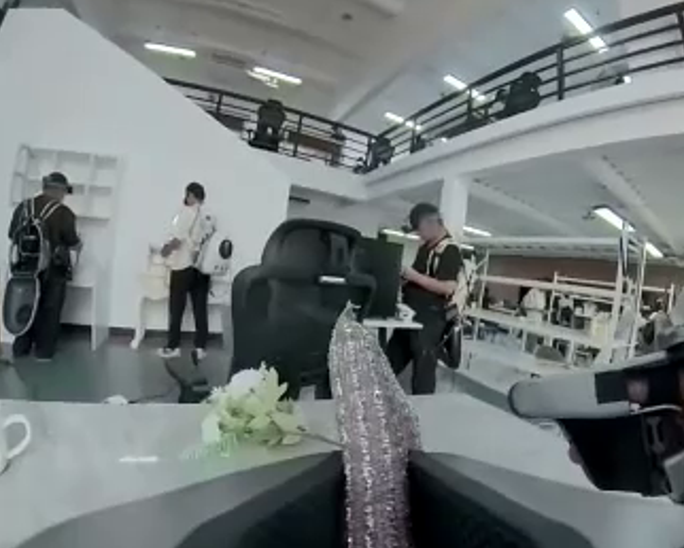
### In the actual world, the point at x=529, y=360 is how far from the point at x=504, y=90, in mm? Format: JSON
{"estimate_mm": 3104}

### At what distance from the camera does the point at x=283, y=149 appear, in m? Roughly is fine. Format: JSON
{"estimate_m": 5.35}

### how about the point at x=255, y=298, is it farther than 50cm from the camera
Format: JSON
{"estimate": true}

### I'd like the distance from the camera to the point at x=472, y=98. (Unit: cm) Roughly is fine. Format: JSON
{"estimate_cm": 361}

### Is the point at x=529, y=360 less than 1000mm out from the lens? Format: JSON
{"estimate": false}

